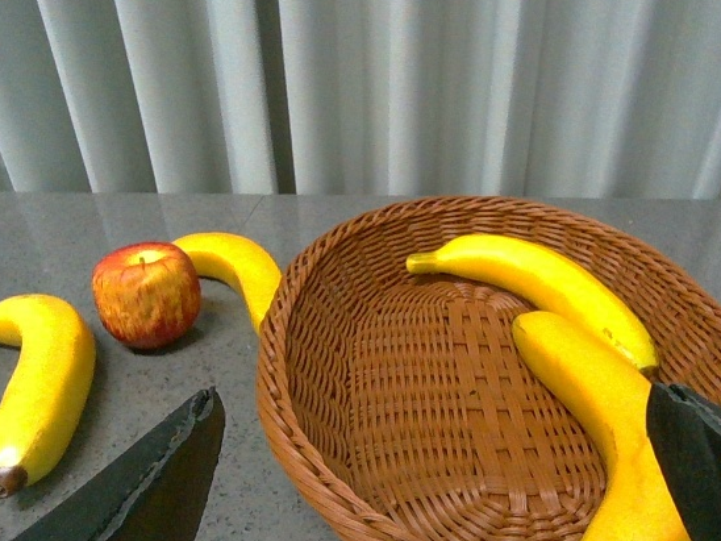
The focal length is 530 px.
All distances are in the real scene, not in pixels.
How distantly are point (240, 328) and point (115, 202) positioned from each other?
0.34 m

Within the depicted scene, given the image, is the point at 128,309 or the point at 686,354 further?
the point at 128,309

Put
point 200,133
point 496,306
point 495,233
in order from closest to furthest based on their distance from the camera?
point 496,306 → point 495,233 → point 200,133

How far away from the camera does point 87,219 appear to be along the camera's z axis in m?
0.59

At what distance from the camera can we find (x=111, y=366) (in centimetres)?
36.1

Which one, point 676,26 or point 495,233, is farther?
point 676,26

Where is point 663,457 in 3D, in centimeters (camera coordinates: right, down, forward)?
(5.5, 3.4, 9.2)

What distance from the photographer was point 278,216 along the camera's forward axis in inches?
23.14

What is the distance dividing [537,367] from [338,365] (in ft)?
0.40

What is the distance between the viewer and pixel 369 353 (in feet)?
1.14

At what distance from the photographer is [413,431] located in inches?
11.39

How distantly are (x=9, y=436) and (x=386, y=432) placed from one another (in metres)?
0.19

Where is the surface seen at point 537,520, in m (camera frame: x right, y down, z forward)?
(0.083, 0.117, 0.239)

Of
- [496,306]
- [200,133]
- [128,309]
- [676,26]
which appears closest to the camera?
[128,309]

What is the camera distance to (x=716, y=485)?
0.08 metres

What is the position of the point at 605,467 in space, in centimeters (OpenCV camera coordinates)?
(11.8, 9.5, 24.4)

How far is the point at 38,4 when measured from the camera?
1.859 feet

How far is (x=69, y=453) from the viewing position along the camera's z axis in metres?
0.29

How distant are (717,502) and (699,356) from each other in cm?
24.8

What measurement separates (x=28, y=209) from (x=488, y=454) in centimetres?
59.7

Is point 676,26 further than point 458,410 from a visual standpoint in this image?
Yes

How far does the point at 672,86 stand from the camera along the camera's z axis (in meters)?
0.58

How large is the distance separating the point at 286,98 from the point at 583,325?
1.408 ft
